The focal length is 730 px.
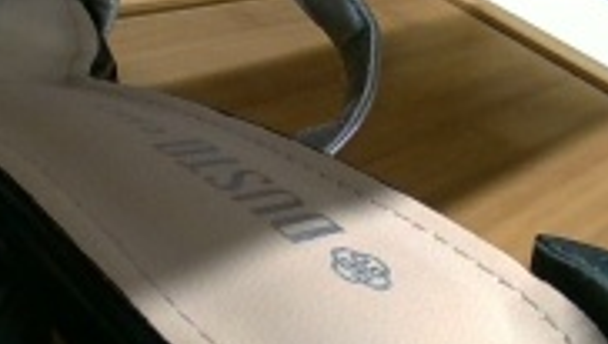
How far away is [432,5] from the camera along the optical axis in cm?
38.0

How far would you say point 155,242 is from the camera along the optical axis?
76 millimetres

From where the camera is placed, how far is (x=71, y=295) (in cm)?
7.1

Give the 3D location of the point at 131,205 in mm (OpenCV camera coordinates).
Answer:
(-20, 4, 81)

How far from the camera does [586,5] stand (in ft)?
1.54

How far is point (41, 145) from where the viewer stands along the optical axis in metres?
0.09

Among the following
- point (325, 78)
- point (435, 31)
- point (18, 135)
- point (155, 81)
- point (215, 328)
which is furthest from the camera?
point (435, 31)

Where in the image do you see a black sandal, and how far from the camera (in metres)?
(268,285), 0.074 metres

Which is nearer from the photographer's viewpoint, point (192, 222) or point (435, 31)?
point (192, 222)

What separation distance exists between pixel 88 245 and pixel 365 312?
0.03 m

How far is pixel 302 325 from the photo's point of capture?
0.230ft

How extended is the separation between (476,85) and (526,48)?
2.56 inches

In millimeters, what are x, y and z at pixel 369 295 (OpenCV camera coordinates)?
(7, 13, 77)

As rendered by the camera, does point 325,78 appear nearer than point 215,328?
No

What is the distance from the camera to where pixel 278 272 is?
0.08m

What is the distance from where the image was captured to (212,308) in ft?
0.23

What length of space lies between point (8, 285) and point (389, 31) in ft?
0.91

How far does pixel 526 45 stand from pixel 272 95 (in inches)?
6.45
